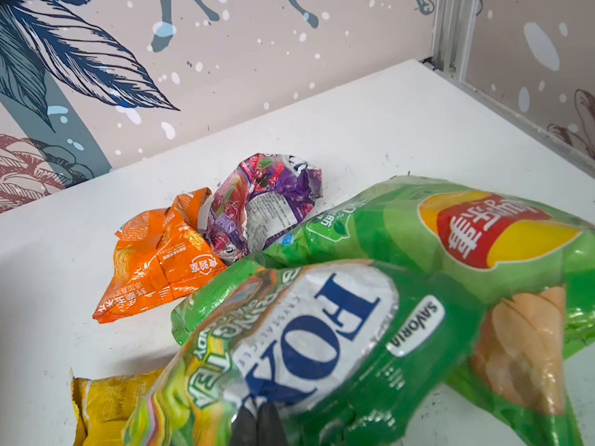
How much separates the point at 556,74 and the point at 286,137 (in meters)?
0.32

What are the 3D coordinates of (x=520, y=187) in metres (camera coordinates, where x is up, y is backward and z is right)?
(0.030, -0.340, 0.210)

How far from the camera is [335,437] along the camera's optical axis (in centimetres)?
8.6

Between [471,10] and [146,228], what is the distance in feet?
1.72

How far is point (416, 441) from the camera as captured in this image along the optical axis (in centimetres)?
21.3

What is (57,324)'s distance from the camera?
314mm

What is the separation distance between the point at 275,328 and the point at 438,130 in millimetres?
384

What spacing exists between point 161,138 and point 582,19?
1.737ft

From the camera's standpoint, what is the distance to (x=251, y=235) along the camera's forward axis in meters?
0.28

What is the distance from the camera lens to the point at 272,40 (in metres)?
0.48

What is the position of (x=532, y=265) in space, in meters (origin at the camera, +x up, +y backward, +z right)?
(-0.020, -0.172, 0.112)

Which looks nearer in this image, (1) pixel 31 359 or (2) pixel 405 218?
(2) pixel 405 218

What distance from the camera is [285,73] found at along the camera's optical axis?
515 mm

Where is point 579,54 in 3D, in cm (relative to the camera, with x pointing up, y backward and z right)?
(16.3, -38.3, 28.9)

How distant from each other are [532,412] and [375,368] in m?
0.11

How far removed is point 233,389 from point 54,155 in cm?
55.1

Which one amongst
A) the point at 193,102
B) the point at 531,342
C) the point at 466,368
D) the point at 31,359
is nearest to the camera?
the point at 531,342

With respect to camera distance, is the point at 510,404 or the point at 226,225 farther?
the point at 226,225

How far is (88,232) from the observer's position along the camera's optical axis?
1.334 feet

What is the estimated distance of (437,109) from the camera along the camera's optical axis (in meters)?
0.45

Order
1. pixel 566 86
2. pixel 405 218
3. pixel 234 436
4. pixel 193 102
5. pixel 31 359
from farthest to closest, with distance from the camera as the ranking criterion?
pixel 193 102 > pixel 566 86 > pixel 31 359 > pixel 405 218 > pixel 234 436

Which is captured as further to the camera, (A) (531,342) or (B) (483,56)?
(B) (483,56)

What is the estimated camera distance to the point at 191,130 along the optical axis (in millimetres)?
518
